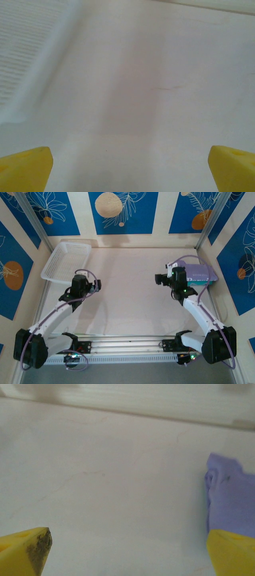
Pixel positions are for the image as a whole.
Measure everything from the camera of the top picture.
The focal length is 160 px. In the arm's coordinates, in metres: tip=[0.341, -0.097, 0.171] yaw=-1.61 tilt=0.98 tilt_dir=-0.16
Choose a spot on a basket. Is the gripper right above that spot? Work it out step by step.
Basket: pixel (24, 56)
Spot straight below the gripper: (112, 172)
Gap right in the image ≈ -0.173 m
Gap up in the image ≈ 0.192 m
Image right, in the arm's axes = (cos(yaw), sin(yaw)) = (cos(-1.61), sin(-1.61)) = (-0.039, -0.999)
Image up, in the arm's axes = (-sin(yaw), cos(yaw)) = (0.999, -0.039)
Move = gap right * image right + gap up * image up = -0.173 * (-0.039, -0.999) + 0.192 * (0.999, -0.039) = (0.199, 0.165) m
Goal = tip + move = (0.341, -0.097) + (0.199, 0.165) = (0.540, 0.068) m
Distance to move = sqrt(0.199^2 + 0.165^2) = 0.259 m
Lined up (within 0.02 m)? 0.259 >= 0.02, so no
